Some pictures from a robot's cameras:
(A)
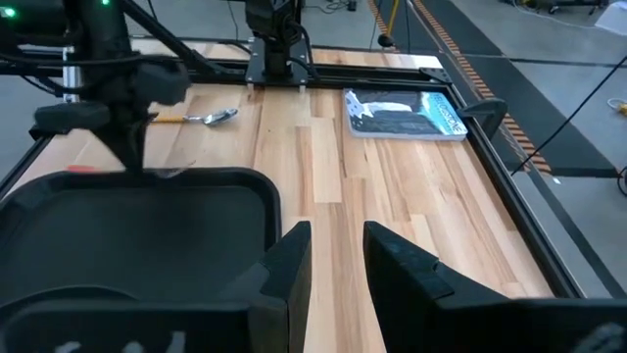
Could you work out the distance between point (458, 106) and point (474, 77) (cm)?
228.8
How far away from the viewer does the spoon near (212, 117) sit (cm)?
56.8
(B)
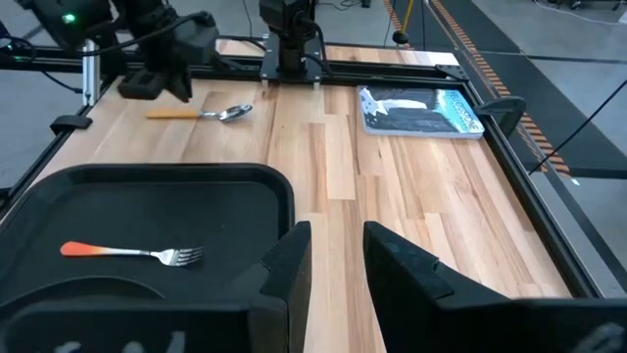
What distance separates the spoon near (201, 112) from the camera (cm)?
57.7
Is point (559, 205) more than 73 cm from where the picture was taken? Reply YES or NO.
YES
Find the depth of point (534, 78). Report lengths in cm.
253.3
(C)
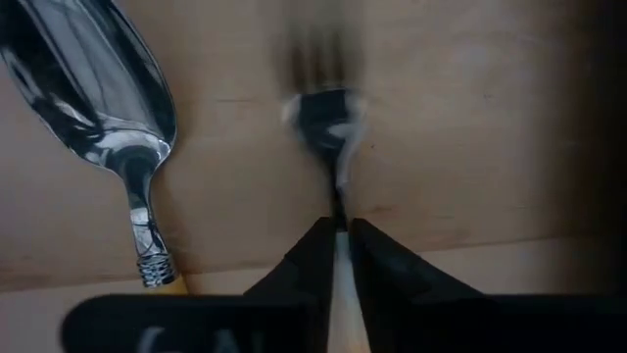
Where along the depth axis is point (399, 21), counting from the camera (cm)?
9.1
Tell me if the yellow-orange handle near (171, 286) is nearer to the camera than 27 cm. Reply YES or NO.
YES
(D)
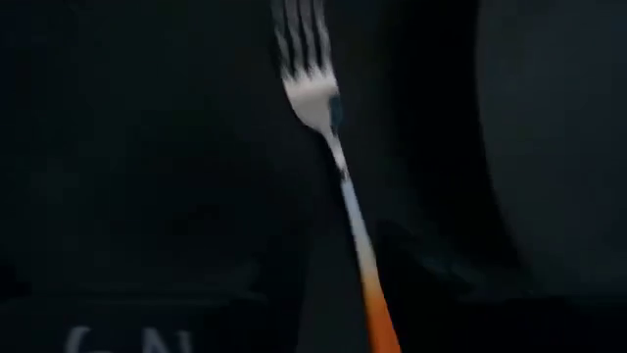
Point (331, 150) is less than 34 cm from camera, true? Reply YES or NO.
YES
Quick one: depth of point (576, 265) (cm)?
17.0
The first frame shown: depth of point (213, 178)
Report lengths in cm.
46.1
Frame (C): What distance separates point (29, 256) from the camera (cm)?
11.4
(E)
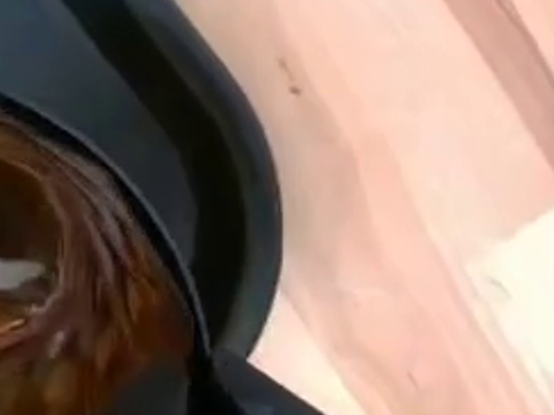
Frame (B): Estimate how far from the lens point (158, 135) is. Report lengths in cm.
53.0
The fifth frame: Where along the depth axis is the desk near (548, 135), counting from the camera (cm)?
21.8
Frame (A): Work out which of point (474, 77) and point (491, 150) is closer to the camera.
point (491, 150)
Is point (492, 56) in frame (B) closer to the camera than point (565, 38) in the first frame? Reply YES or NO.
YES
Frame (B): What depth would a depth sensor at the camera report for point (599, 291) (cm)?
37.5
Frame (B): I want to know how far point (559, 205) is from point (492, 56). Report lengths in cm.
167.3
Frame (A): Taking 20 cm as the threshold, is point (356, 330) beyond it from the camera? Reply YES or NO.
YES
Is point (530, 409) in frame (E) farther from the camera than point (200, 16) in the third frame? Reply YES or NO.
YES
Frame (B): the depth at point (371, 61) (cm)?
72.7
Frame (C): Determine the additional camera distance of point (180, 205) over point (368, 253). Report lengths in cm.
2.8
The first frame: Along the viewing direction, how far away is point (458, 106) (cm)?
63.7
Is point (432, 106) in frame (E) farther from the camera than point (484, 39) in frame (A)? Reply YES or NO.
NO
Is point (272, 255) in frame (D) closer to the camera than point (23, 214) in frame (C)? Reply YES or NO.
YES
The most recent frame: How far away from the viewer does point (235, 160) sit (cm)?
20.3
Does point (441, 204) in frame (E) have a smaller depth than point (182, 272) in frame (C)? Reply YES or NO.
NO
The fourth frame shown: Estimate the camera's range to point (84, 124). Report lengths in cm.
11.2
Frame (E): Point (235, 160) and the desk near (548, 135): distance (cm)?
8.5
